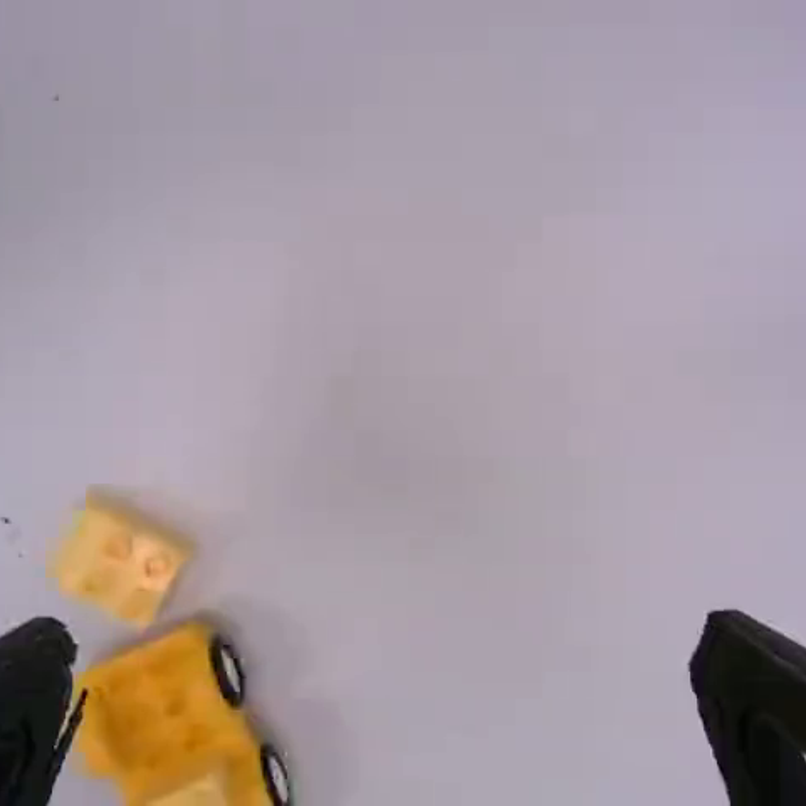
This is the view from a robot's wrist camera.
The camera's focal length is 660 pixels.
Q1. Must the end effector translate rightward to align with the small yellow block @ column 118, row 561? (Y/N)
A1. N

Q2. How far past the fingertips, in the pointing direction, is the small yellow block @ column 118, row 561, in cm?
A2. 11.5

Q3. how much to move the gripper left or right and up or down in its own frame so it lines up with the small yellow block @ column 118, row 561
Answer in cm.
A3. 9.5 left, 7.6 down

